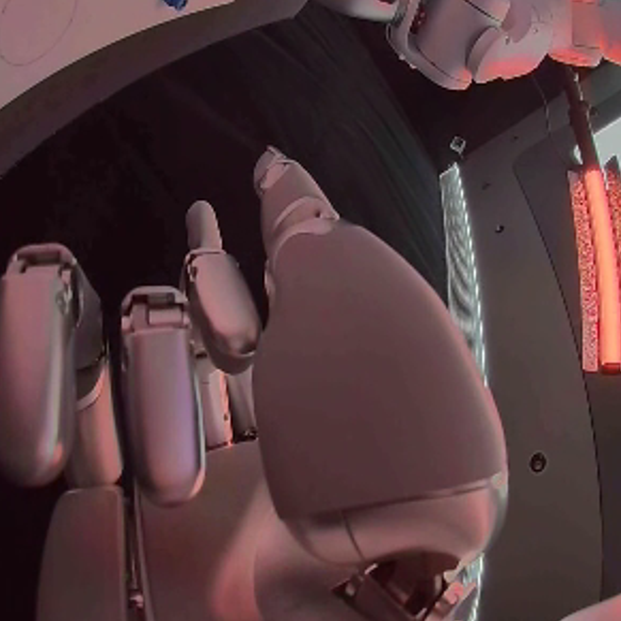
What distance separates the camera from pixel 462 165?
2299 millimetres

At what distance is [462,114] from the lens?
209.7 cm

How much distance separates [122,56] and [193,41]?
0.15m

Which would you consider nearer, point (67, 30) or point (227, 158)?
point (67, 30)

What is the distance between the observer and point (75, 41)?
0.14 metres

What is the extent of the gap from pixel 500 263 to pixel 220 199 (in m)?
1.83

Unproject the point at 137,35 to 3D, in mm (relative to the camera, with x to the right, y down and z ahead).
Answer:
(-179, -230, 209)

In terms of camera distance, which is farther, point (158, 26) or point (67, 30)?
point (158, 26)

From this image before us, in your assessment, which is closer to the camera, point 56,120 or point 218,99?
point 56,120

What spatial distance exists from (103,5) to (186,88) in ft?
1.34

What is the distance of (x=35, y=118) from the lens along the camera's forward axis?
15.4 cm

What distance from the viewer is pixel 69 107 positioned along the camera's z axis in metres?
0.20

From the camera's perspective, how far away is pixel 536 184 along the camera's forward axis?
5.438ft

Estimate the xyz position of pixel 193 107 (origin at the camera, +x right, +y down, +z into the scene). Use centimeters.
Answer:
(-23.8, -33.3, 49.7)

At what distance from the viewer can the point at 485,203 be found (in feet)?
6.44

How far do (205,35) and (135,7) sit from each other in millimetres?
218

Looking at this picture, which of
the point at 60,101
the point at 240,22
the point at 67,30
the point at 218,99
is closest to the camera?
the point at 67,30

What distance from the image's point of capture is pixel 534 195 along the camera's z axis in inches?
64.69

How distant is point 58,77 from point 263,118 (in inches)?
24.25

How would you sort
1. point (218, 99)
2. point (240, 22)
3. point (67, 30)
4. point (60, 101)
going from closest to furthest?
point (67, 30) < point (60, 101) < point (240, 22) < point (218, 99)

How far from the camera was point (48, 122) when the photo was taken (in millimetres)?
177

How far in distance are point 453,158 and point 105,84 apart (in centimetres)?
275.4

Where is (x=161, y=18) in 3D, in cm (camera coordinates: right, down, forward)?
(-15.2, -24.3, 20.9)
